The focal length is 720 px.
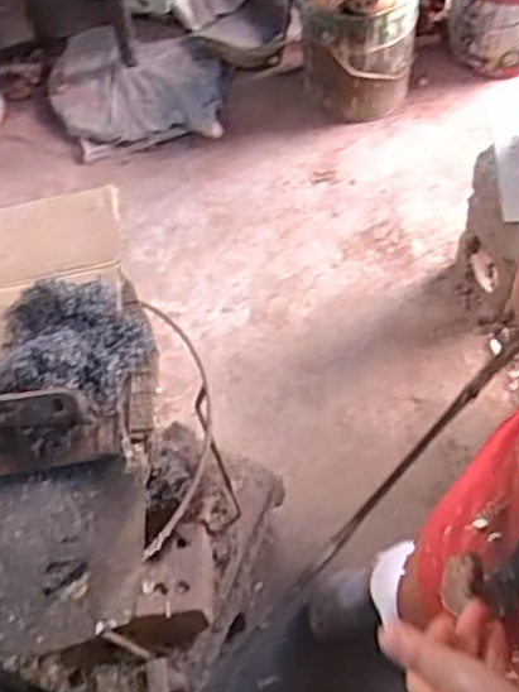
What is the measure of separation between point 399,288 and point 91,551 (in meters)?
1.093

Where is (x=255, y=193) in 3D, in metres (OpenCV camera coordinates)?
(-0.008, -0.370, 1.735)

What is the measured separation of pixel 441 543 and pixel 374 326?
0.889 m

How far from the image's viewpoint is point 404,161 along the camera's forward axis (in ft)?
5.683

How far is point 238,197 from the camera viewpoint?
1.730 meters

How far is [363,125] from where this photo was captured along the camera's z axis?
5.878ft

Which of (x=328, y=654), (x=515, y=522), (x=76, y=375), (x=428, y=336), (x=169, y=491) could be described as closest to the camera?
(x=515, y=522)

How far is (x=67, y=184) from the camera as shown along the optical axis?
1.846m

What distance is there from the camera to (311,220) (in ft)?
5.526

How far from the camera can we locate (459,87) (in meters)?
1.825

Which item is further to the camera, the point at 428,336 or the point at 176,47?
the point at 176,47

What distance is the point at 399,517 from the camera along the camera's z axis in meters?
1.339

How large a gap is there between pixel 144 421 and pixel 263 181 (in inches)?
46.56

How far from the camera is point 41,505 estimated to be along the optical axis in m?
0.647

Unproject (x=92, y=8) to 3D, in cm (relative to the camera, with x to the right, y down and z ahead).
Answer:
(-48.9, -99.5, 211.0)

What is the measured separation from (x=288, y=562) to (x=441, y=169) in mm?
992

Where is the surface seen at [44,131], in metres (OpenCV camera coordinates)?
(-0.563, -0.565, 1.920)

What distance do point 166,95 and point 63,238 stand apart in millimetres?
1221

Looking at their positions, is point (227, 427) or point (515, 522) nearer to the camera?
point (515, 522)

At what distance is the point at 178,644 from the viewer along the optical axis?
0.999m

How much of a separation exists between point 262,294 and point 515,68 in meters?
0.937

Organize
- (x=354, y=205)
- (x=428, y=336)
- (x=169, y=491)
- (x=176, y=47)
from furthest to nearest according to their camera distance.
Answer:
1. (x=176, y=47)
2. (x=354, y=205)
3. (x=428, y=336)
4. (x=169, y=491)

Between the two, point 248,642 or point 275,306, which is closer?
point 248,642
